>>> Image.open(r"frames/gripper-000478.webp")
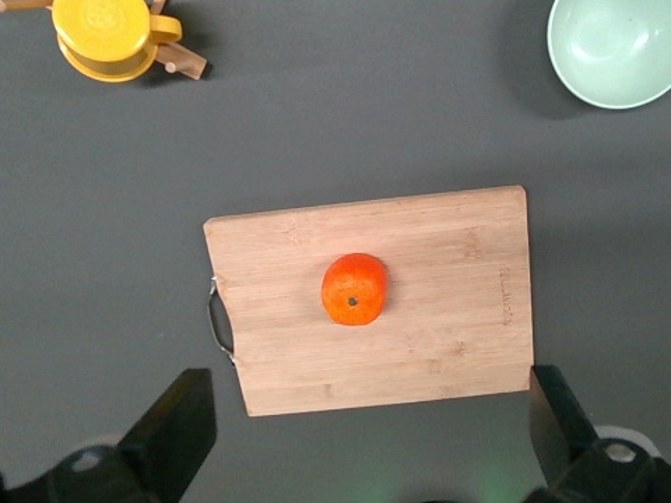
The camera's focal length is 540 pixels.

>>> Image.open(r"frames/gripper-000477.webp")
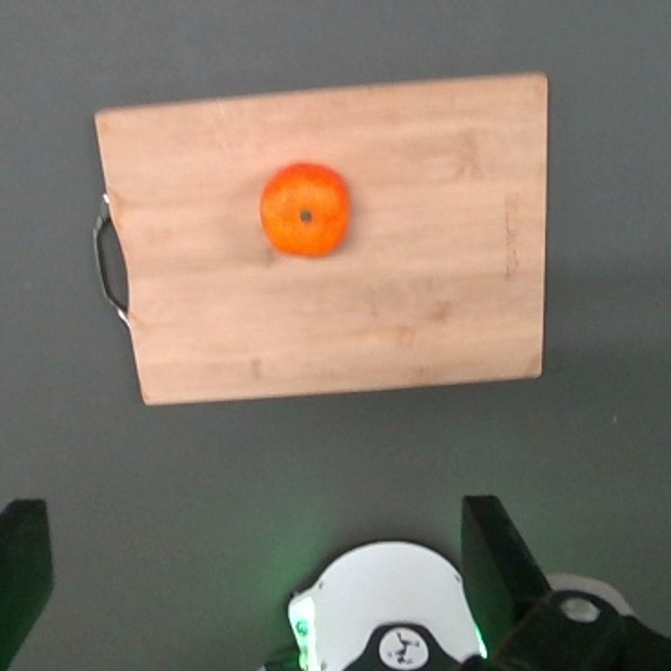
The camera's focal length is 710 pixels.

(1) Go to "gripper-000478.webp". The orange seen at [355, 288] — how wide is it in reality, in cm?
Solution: roughly 6.6 cm
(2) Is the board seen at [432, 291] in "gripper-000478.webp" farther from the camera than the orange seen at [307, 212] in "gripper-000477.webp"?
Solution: yes
